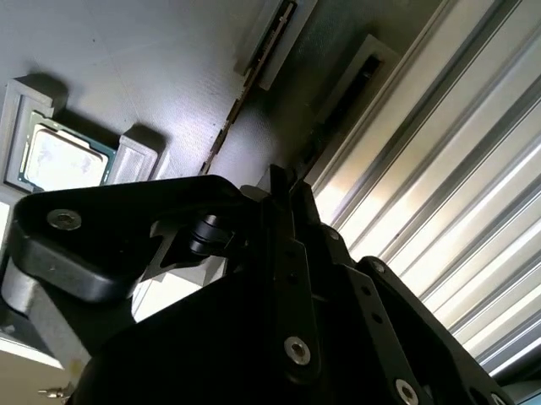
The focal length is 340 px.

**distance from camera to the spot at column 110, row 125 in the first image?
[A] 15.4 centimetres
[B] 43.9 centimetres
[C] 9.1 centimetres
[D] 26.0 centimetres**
A

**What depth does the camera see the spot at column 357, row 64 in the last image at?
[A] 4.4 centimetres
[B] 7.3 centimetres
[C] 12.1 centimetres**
C

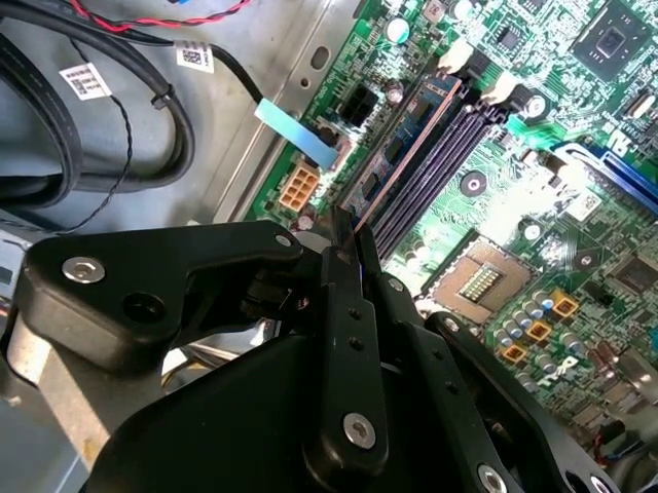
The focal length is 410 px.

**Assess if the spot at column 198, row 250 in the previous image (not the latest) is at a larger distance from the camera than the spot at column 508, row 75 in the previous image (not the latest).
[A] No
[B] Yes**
A

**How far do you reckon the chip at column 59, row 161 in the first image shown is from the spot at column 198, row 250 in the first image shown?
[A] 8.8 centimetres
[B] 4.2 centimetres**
A

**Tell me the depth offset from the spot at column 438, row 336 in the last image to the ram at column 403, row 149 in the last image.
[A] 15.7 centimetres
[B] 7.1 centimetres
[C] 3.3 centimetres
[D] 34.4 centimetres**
B

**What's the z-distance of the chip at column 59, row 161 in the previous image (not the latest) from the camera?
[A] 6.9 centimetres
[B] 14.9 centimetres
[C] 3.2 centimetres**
B

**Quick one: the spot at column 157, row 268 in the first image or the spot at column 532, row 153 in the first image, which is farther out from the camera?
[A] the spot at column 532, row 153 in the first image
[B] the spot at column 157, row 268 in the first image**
A

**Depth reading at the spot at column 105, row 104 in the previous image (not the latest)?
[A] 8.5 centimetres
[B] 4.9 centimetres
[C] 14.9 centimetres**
C

